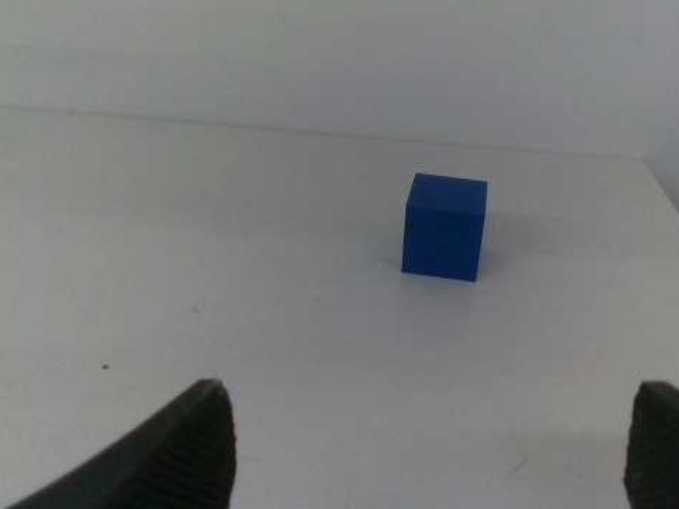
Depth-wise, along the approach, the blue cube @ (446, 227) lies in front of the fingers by 29.9 centimetres.
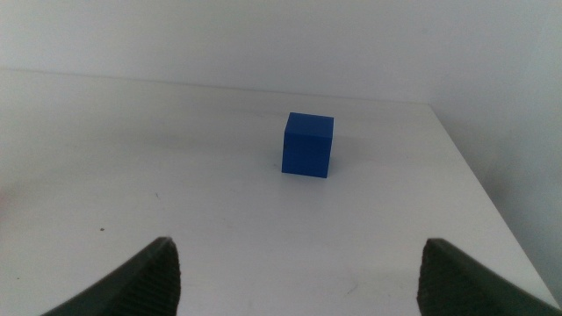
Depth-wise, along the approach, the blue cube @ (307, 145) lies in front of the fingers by 30.0 centimetres.
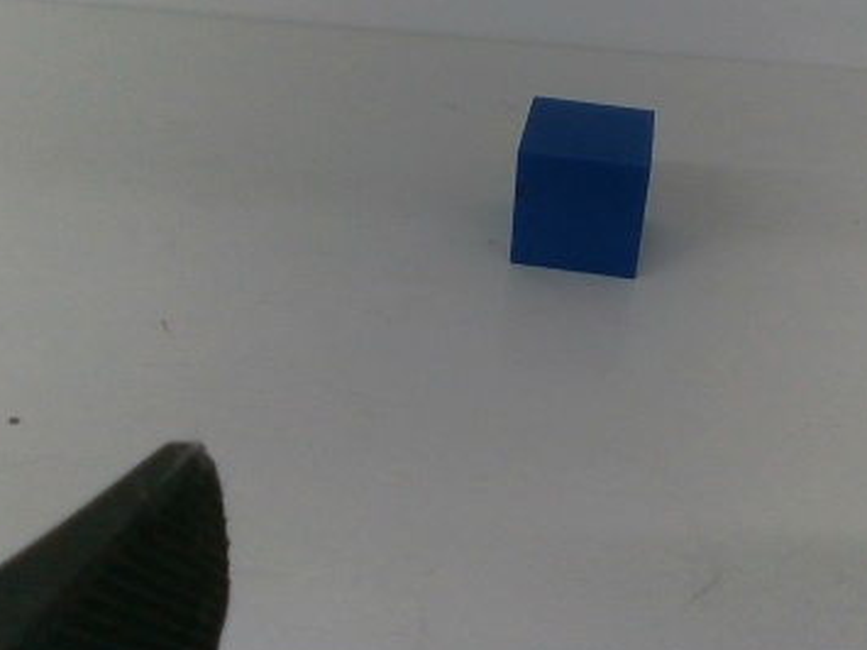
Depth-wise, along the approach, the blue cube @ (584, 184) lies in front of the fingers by 29.9 centimetres.
